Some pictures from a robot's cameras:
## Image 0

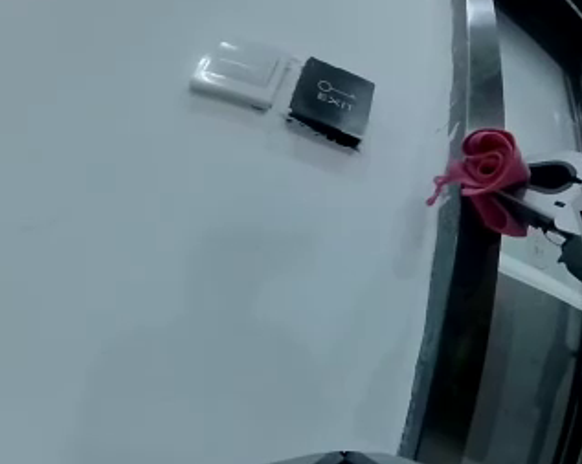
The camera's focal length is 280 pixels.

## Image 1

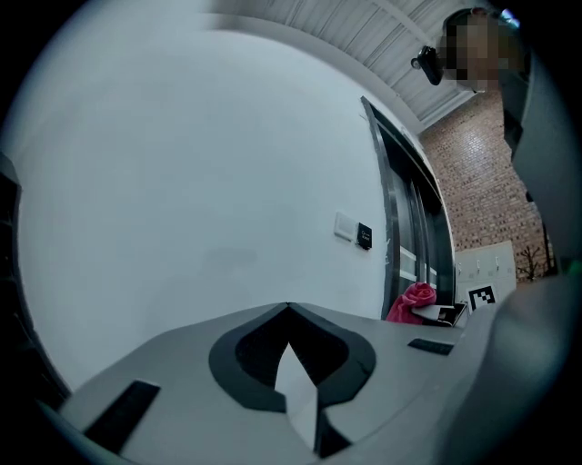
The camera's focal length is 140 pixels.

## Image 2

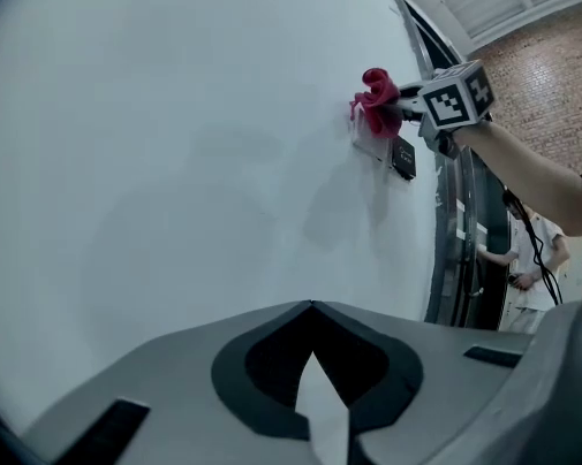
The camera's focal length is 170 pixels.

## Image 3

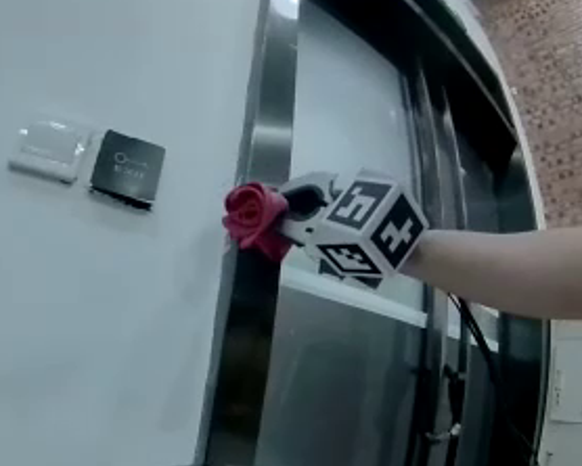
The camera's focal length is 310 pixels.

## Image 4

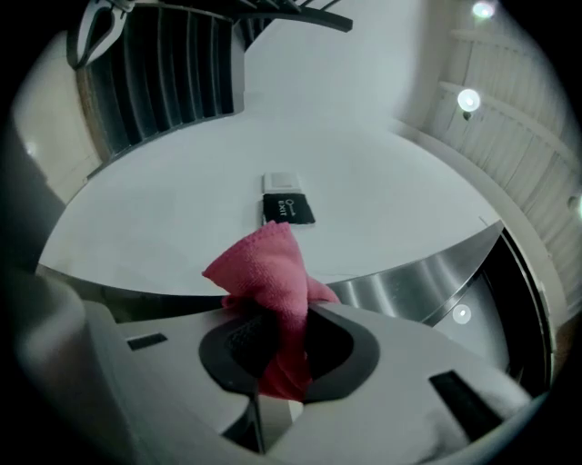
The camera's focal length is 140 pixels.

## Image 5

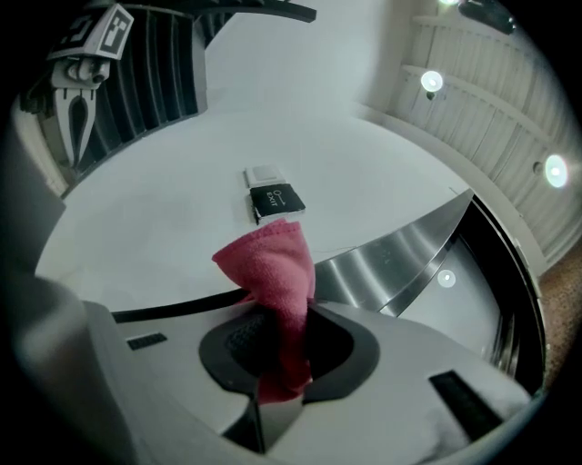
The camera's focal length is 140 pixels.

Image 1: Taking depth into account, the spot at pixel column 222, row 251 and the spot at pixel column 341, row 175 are 20.3 inches apart.
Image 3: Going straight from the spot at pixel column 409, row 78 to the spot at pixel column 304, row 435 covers 61.3 inches.
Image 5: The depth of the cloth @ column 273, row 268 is 3.4 inches.
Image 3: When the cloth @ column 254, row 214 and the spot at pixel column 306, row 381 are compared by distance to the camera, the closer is the cloth @ column 254, row 214.
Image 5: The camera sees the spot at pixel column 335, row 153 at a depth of 18.8 inches.
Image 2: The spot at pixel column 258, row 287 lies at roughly 8.6 inches from the camera.
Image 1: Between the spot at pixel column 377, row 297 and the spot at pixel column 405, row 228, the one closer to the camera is the spot at pixel column 377, row 297.
